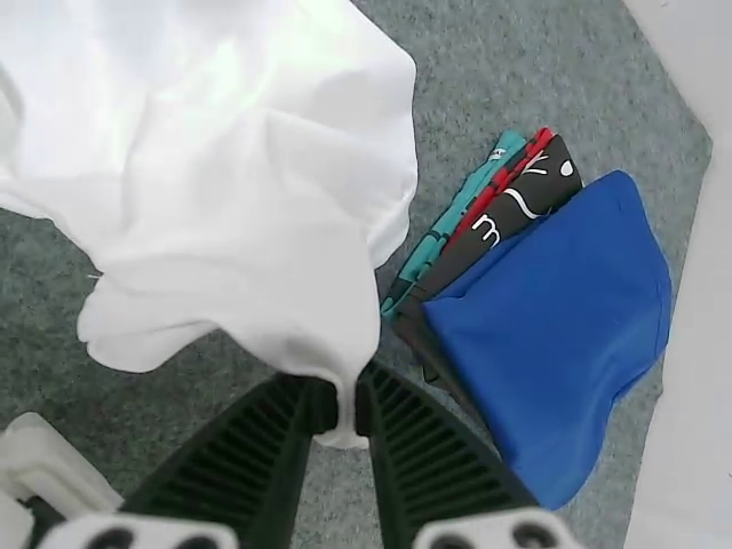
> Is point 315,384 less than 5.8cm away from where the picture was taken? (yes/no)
No.
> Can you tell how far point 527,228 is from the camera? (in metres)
About 0.316m.
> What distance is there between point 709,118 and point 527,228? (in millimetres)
About 406mm.
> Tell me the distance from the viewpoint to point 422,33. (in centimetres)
About 33.1cm.
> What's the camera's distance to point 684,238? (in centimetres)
About 55.1cm.
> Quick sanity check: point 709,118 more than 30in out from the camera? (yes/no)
No.
